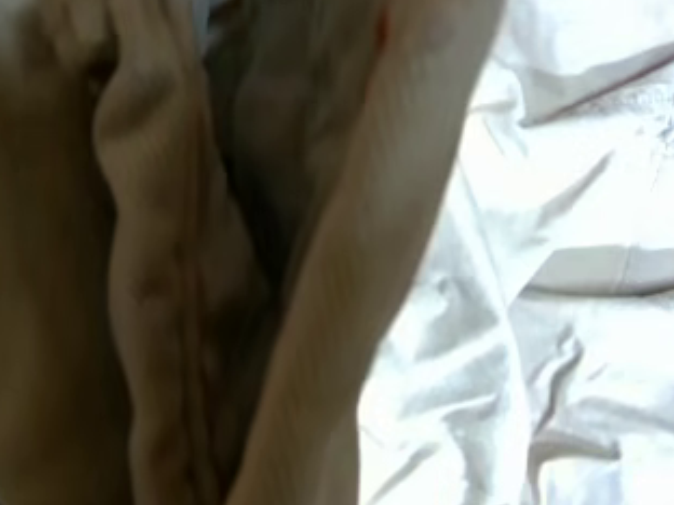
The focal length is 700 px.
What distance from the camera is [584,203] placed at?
333 millimetres

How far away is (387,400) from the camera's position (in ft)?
1.065

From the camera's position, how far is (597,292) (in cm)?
34.1

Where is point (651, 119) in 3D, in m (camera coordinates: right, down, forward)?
(0.135, -0.057, 0.333)

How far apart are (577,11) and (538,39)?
20 millimetres

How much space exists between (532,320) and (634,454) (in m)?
0.085

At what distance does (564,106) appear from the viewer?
1.065 ft

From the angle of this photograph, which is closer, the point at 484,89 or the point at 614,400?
the point at 484,89

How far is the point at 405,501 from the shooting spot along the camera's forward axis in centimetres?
33.5

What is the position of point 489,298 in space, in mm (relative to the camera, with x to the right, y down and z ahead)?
(67, 21, 327)

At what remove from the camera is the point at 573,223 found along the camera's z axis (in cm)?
33.4

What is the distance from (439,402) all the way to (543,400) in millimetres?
52

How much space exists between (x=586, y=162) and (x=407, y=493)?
17.1 centimetres

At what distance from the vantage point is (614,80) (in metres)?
0.327

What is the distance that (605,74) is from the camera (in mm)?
326

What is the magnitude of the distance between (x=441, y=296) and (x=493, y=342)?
0.031m

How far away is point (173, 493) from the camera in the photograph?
0.081 metres

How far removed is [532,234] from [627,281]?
0.052 metres

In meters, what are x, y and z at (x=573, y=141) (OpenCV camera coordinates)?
(0.101, -0.048, 0.328)

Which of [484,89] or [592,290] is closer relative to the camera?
[484,89]
